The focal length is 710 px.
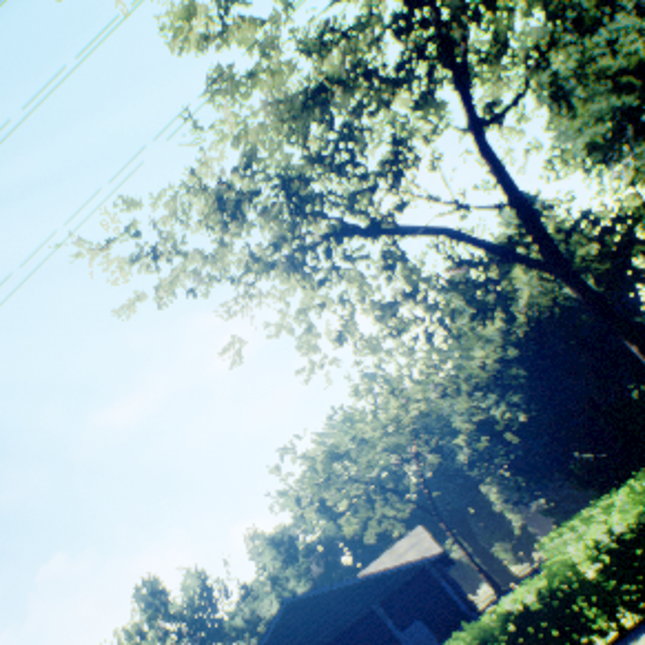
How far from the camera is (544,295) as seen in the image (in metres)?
56.0

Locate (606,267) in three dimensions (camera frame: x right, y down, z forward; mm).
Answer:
(24693, -4117, 70570)

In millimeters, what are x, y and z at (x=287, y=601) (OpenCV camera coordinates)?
(-1397, 10774, 25994)

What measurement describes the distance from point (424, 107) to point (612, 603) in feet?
50.9

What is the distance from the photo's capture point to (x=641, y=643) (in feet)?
48.2

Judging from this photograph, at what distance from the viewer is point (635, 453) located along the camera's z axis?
2313 inches

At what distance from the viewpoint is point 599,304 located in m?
22.7

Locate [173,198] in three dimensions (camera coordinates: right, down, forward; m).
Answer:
(-4.59, -3.57, 21.69)

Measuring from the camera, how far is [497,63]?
79.3 feet

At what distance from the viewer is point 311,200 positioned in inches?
811

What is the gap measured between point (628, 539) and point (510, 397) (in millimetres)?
38970

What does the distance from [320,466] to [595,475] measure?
2462cm

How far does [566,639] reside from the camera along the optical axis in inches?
669

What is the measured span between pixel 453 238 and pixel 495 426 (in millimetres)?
36514

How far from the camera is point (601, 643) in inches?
709

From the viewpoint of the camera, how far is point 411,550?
109ft
